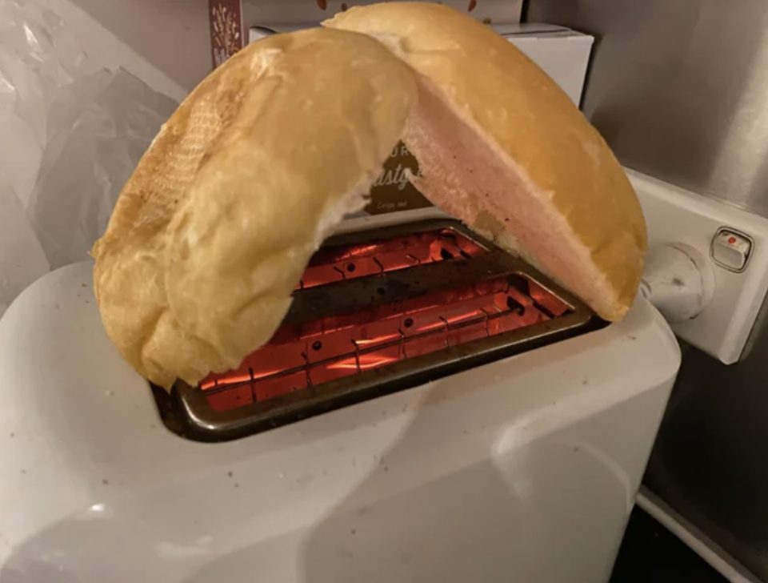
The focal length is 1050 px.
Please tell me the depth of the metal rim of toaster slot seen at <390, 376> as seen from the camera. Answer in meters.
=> Depth: 0.345 m.
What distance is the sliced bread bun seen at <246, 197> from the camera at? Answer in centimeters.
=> Roughly 29.4 cm from the viewpoint.
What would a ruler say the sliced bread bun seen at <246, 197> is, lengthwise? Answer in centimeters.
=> I make the sliced bread bun seen at <246, 197> about 11.7 cm.
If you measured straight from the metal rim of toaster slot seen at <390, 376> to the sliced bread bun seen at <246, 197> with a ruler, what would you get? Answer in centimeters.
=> About 8.5 cm.
